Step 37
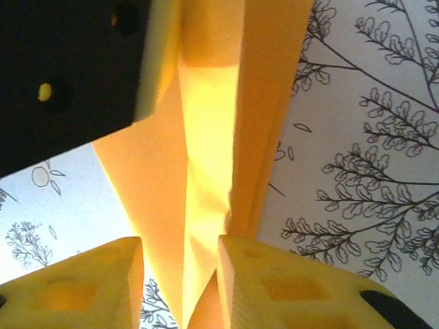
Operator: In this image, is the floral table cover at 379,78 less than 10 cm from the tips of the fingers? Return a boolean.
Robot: True
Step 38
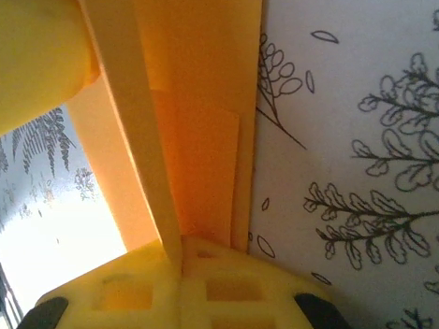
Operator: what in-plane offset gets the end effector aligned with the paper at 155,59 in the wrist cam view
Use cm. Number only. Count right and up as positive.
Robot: [-0.6, 4.6]
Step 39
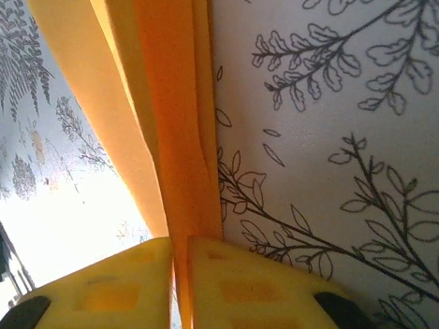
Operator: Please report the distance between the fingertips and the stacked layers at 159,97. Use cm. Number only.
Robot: 4.3
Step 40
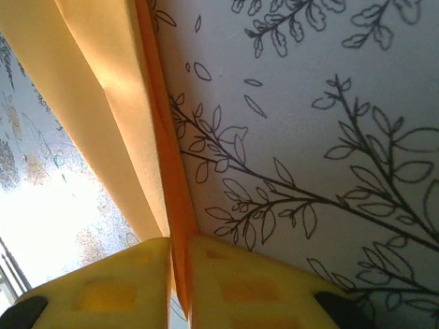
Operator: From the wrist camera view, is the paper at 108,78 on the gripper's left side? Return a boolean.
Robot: True
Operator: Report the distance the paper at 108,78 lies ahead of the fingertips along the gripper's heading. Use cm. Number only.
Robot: 2.1
